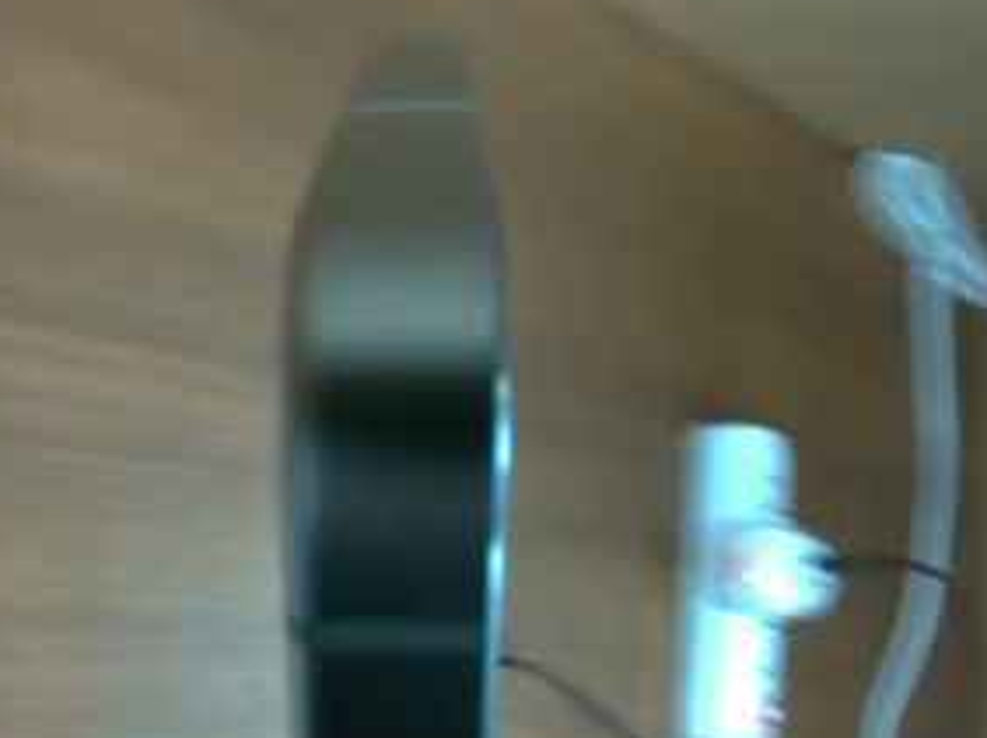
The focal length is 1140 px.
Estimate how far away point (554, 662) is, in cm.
55.4
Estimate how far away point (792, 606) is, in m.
0.599
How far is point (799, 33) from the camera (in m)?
0.637
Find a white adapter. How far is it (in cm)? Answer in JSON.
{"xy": [761, 582], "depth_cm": 59.0}
